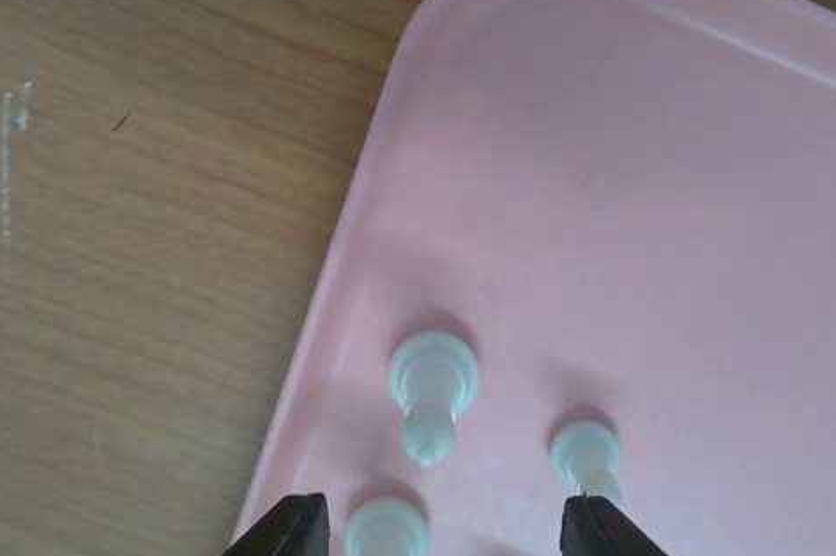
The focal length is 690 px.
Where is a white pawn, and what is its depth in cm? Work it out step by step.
Pixel: (435, 369)
Opposite edges: (402, 406), (478, 387)
Size in pixels = sqrt((478 - 402)^2 + (406 - 387)^2) = 78 px
Physical size: about 1.7 cm
Distance from the camera = focal length * physical size / size in pixels = 690 * 1.7 / 78 = 15.0 cm
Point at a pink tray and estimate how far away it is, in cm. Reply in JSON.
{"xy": [706, 214], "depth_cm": 14.2}
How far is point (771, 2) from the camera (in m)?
0.12
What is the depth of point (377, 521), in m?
0.16
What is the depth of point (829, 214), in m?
0.14
